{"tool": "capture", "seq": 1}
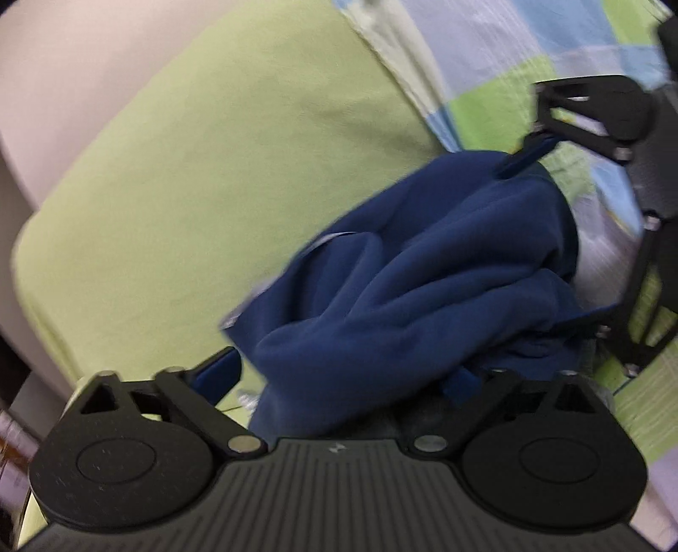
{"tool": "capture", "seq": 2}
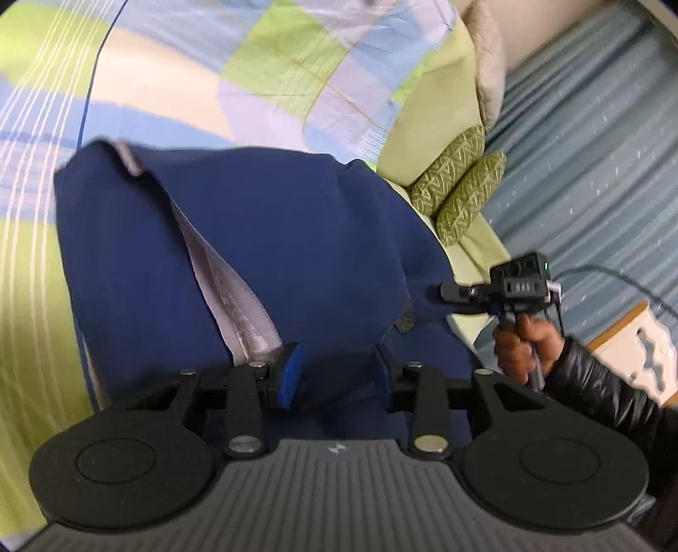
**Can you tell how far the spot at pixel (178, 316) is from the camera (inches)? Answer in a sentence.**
The depth of the spot at pixel (178, 316) is 5.3 in.

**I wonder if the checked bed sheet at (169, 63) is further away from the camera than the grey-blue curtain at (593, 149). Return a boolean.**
false

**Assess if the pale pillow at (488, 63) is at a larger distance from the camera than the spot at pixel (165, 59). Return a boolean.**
true

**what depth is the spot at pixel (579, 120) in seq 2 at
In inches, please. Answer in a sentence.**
The distance from the camera to the spot at pixel (579, 120) in seq 2 is 44.2 in.

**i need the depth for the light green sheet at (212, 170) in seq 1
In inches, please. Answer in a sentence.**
From where the picture was taken, the light green sheet at (212, 170) in seq 1 is about 11.4 in away.

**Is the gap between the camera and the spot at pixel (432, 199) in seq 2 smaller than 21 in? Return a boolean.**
false

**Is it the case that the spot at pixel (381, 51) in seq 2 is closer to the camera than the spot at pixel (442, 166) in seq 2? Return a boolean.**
true

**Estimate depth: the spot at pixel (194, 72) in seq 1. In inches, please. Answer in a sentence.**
Measured from the camera, the spot at pixel (194, 72) in seq 1 is 11.1 in away.

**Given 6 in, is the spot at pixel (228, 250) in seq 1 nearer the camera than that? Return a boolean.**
false

